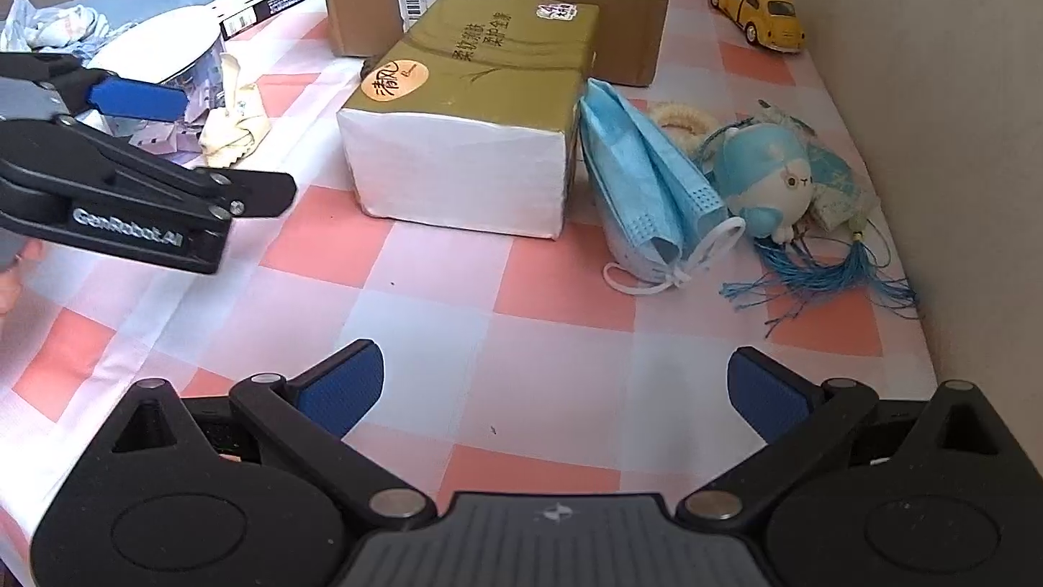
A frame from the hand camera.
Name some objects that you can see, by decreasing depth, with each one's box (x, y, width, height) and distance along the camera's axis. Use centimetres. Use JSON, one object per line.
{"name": "beige ring", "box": [648, 102, 73, 54], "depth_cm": 29.3}
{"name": "blue tassel", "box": [721, 233, 197, 103], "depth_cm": 22.4}
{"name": "blue plush toy", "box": [700, 123, 113, 121], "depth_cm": 22.0}
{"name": "blue face mask", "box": [580, 80, 164, 215], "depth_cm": 18.9}

